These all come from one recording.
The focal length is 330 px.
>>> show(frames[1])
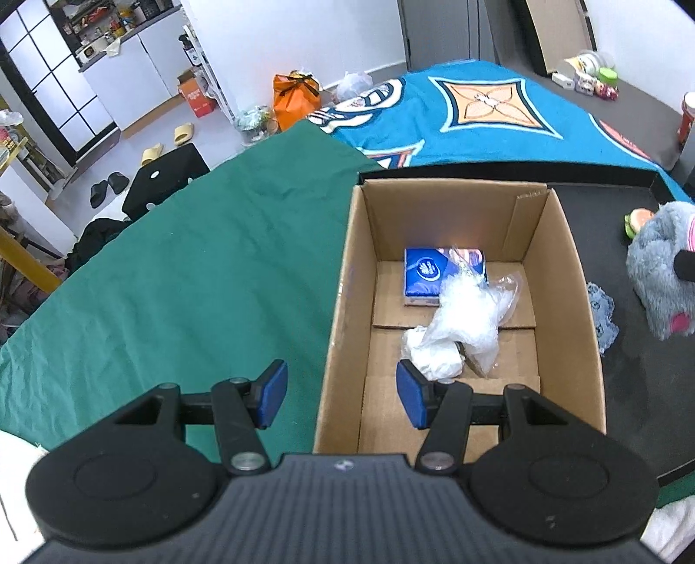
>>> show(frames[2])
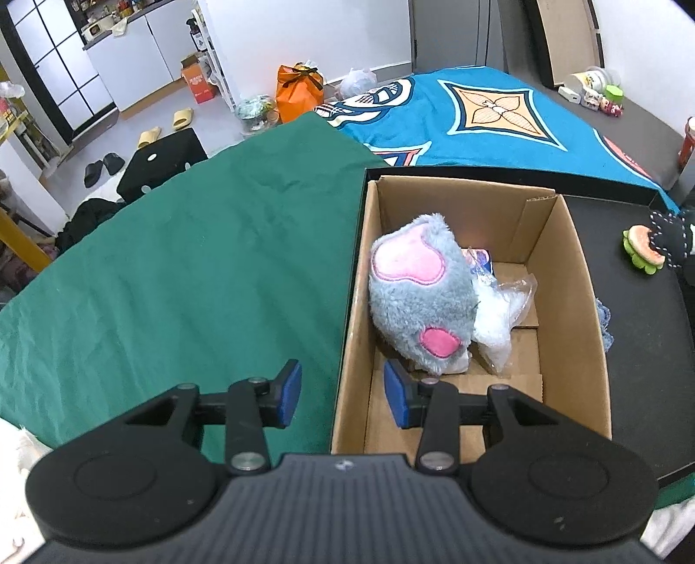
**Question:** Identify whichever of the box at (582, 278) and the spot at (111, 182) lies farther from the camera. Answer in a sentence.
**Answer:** Between the box at (582, 278) and the spot at (111, 182), the greater distance from the camera belongs to the spot at (111, 182).

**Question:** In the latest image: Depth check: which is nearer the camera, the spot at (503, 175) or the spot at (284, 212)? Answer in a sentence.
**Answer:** Comparing the spot at (503, 175) and the spot at (284, 212), the smaller distance from the camera belongs to the spot at (503, 175).

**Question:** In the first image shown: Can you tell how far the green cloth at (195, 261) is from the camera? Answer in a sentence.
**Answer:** From the lens, the green cloth at (195, 261) is about 0.388 m away.

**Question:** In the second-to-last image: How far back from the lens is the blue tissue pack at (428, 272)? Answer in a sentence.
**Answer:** Seen from the camera, the blue tissue pack at (428, 272) lies at a depth of 0.264 m.

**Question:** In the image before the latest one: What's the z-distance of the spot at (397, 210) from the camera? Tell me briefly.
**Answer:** The spot at (397, 210) is at a depth of 0.252 m.

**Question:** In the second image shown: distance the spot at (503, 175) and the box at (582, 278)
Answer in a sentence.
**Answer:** A string stretched from the spot at (503, 175) to the box at (582, 278) would measure 0.198 m.

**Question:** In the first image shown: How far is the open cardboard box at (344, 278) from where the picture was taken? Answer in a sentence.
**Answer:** The open cardboard box at (344, 278) is at a depth of 0.195 m.

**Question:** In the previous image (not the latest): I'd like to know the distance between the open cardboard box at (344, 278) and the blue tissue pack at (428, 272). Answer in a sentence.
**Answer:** The Euclidean distance from the open cardboard box at (344, 278) to the blue tissue pack at (428, 272) measures 0.100 m.

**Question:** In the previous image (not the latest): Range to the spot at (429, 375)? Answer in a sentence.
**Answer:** The spot at (429, 375) lies at roughly 0.225 m from the camera.

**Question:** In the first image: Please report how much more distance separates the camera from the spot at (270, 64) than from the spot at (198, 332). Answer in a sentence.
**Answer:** The distance from the camera to the spot at (270, 64) exceeds that to the spot at (198, 332) by 0.836 m.

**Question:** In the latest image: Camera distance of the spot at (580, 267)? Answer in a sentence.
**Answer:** The z-distance from the camera to the spot at (580, 267) is 0.176 m.

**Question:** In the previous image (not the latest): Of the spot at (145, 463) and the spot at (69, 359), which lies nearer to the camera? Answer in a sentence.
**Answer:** In the depth comparison of the spot at (145, 463) and the spot at (69, 359), the closer one is the spot at (145, 463).

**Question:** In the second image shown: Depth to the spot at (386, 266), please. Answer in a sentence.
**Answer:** The spot at (386, 266) has a depth from the camera of 0.193 m.

